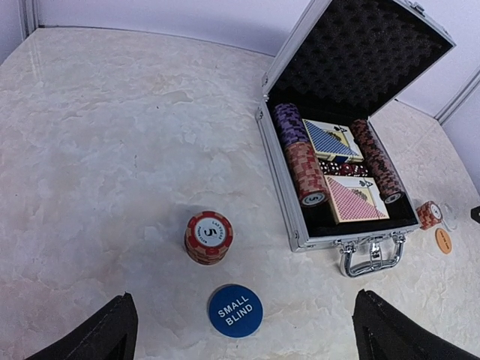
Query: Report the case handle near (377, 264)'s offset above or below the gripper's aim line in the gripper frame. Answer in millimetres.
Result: Down by 124 mm
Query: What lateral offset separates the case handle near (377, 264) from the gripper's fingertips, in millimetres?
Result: Right by 162 mm
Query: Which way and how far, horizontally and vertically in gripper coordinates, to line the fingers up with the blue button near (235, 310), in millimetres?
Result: Left by 5 mm, then down by 111 mm
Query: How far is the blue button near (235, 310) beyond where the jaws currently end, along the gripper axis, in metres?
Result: 0.080 m
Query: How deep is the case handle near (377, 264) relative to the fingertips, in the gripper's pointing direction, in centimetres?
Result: 14.1 cm
